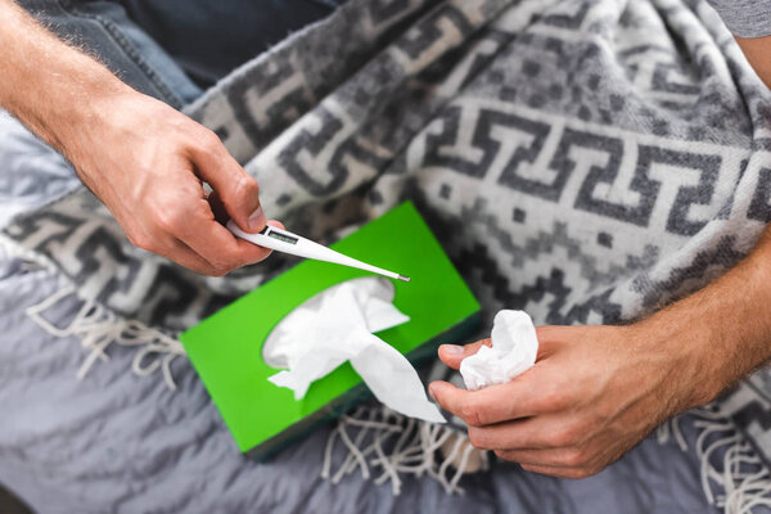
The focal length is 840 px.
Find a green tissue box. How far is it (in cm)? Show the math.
Position in the image: (341, 388)
Edges: (212, 398), (449, 260)
Apparent span = √((449 − 212)² + (398 − 260)²) = 274 px
Real span ≈ 21.5 cm
Depth = focal length × real span / apparent span = 840 × 21.5 / 274 = 65.9 cm
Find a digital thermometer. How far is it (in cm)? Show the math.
Position in the image: (305, 248)
Edges: (226, 225), (409, 279)
Apparent span = √((409 − 226)² + (279 − 225)²) = 191 px
Real span ≈ 12.3 cm
Depth = focal length × real span / apparent span = 840 × 12.3 / 191 = 54.1 cm
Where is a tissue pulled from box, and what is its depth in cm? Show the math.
Position in the image: (350, 342)
Edges: (284, 318), (443, 418)
Apparent span = √((443 − 284)² + (418 − 318)²) = 188 px
Real span ≈ 13.8 cm
Depth = focal length × real span / apparent span = 840 × 13.8 / 188 = 61.7 cm
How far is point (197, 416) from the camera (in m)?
0.705
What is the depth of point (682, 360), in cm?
55.1
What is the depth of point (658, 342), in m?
0.553
